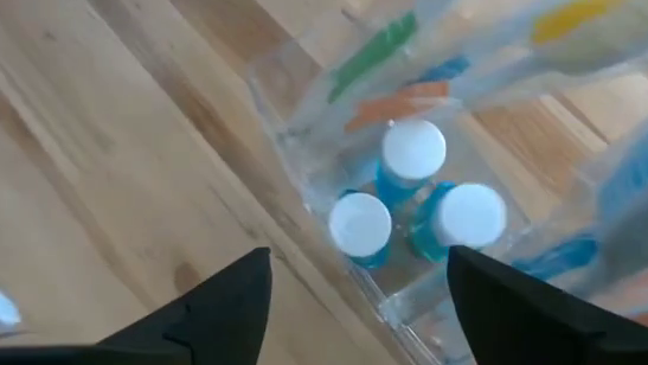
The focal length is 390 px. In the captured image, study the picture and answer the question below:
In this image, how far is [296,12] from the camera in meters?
0.265

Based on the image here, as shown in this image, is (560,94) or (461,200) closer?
(461,200)

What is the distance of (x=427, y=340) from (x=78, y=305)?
0.709 ft

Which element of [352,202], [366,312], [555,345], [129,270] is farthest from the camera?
[129,270]

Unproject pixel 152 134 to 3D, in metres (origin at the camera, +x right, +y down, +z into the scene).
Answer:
(-0.115, -0.032, 0.259)

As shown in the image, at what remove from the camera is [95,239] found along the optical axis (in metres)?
0.249

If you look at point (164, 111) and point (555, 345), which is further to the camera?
point (164, 111)

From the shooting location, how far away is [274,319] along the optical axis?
0.742ft

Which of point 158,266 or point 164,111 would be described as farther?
point 164,111

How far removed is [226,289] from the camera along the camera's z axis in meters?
0.077

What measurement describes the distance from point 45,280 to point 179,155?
0.118 metres

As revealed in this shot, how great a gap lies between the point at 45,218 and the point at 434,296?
25.5 cm

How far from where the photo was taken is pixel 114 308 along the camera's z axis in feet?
0.782

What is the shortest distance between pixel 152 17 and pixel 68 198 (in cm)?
13.9

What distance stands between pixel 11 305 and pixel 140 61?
0.594 feet

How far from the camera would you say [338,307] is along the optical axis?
0.733ft

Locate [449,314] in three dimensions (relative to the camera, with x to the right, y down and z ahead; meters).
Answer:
(0.072, 0.075, 0.216)

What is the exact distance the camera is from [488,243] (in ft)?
0.492

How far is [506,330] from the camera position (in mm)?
76

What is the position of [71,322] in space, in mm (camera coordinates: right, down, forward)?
(-159, 89, 240)

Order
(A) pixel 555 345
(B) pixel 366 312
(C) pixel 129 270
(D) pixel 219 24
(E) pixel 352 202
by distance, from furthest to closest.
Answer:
1. (D) pixel 219 24
2. (C) pixel 129 270
3. (B) pixel 366 312
4. (E) pixel 352 202
5. (A) pixel 555 345

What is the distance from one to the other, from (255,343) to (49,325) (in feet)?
0.742

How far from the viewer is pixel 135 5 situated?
11.08 inches
